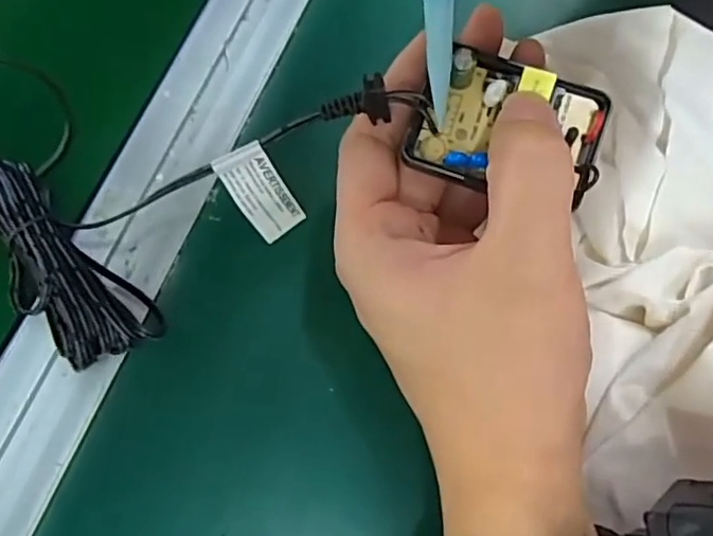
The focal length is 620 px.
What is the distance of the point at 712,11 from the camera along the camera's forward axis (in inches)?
6.56

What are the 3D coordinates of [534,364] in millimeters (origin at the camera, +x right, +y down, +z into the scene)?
(47, 26, 164)

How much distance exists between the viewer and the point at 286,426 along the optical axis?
2.015 ft

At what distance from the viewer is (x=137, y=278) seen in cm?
24.1

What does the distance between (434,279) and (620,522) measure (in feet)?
0.37

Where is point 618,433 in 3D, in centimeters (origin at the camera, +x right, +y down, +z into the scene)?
(9.0, 5.7, 21.4)

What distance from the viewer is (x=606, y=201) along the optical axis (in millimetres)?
243

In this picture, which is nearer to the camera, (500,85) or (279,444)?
(500,85)

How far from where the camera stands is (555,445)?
0.556ft

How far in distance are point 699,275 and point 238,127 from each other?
19.0 cm

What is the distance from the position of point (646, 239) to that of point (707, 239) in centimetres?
2.4

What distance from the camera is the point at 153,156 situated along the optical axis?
0.853 feet

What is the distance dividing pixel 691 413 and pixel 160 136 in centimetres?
22.4

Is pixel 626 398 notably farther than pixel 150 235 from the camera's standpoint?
No

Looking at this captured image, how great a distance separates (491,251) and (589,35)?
15.3 centimetres

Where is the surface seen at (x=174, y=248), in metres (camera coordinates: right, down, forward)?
(-0.073, -0.008, 0.245)

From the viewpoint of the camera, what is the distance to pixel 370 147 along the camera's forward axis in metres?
0.20

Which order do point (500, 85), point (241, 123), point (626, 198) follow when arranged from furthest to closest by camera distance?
point (241, 123) → point (626, 198) → point (500, 85)

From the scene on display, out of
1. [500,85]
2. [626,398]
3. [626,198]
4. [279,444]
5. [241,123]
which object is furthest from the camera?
[279,444]

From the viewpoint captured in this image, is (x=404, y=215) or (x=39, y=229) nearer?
(x=404, y=215)

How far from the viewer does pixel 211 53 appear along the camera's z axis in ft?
0.89

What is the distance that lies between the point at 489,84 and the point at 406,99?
2.7 centimetres

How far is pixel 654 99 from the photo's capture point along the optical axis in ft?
0.84
